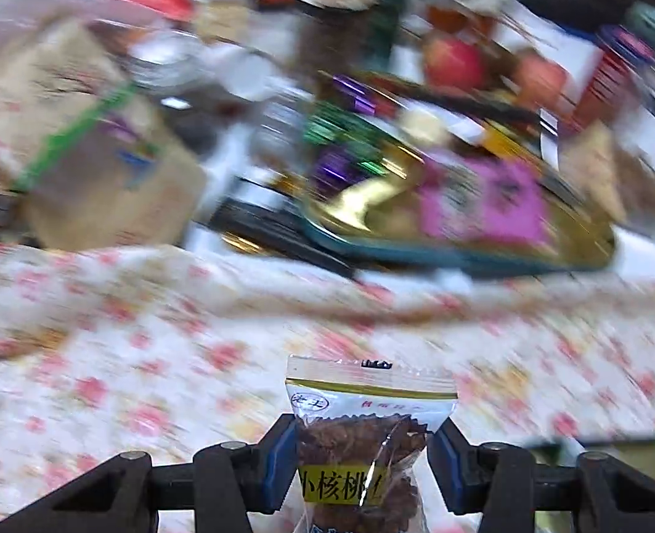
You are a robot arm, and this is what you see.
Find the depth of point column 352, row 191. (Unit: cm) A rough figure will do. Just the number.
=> 34
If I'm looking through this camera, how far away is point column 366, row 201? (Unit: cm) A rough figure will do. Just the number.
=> 34
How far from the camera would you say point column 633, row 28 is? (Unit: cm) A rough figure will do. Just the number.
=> 42
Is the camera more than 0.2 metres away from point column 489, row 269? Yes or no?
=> Yes.
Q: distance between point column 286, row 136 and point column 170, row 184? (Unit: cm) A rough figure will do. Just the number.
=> 11
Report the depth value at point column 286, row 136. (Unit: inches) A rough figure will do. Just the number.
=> 16
